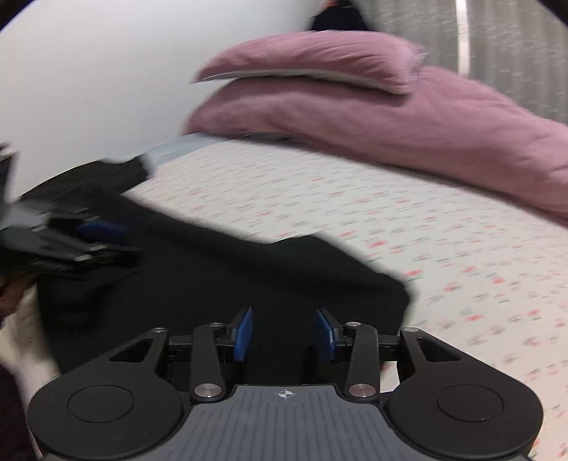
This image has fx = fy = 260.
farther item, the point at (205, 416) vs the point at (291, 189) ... the point at (291, 189)
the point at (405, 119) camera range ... 45 cm
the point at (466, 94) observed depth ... 42 cm
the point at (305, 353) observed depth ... 14 cm
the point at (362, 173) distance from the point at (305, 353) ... 42 cm
